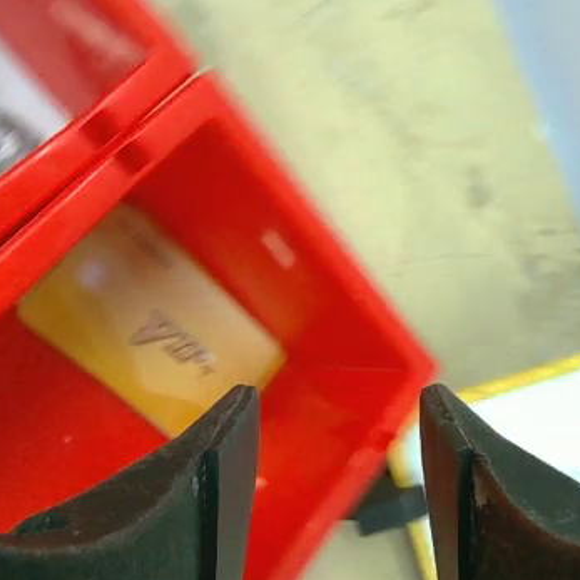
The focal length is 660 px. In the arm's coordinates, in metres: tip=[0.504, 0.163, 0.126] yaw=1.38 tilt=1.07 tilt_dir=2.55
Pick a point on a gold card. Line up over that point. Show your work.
Gold card: at (126, 306)
Going straight down, the gripper lands at: (167, 383)
Gap right in the image ≈ -0.015 m
Gap up in the image ≈ 0.027 m
Image right, in the arm's axes = (cos(yaw), sin(yaw)) = (cos(1.38), sin(1.38)) = (0.190, 0.982)
Image up, in the arm's axes = (-sin(yaw), cos(yaw)) = (-0.982, 0.190)
Move = gap right × image right + gap up × image up = -0.015 × (0.190, 0.982) + 0.027 × (-0.982, 0.190) = (-0.029, -0.010) m
New position = tip + move = (0.504, 0.163) + (-0.029, -0.010) = (0.475, 0.153) m
Distance to move = √((-0.029)² + (-0.010)²) = 0.031 m
Lined up to begin with (within 0.02 m)? 0.031 ≥ 0.02, so no
